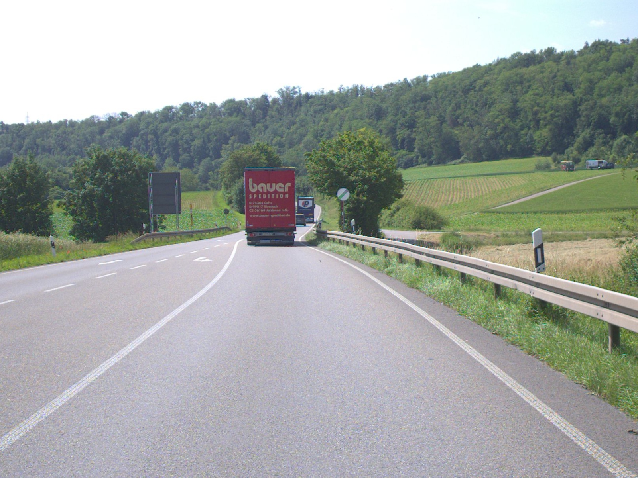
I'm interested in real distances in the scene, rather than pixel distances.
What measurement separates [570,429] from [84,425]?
353 centimetres

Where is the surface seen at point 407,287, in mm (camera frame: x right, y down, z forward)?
(1822, 989, 28163)

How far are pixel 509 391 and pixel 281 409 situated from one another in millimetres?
2285

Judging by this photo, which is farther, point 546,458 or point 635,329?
point 635,329

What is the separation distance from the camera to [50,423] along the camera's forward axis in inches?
395

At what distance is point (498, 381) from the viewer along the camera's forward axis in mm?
12573

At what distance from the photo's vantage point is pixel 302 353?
590 inches

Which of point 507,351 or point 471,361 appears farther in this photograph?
point 507,351

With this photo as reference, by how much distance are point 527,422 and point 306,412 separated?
171 centimetres

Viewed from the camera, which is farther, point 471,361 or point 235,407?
point 471,361

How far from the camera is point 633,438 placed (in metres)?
9.36

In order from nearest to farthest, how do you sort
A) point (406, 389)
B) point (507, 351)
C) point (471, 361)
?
point (406, 389) → point (471, 361) → point (507, 351)

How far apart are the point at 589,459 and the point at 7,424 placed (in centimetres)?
419

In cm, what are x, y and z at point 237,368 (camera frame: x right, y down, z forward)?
(-80, 127, 1353)

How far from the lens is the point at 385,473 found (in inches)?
319

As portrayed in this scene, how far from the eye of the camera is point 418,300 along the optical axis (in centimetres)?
2405

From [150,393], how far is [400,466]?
378cm

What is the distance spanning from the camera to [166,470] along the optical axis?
8.17 m

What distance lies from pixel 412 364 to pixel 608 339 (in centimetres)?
200

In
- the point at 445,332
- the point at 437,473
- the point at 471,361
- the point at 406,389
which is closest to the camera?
the point at 437,473

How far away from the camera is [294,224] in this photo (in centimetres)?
6825

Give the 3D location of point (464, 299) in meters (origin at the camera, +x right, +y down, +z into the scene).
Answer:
(2.41, 1.00, 22.57)

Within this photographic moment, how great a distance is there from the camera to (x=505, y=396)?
11.5 meters
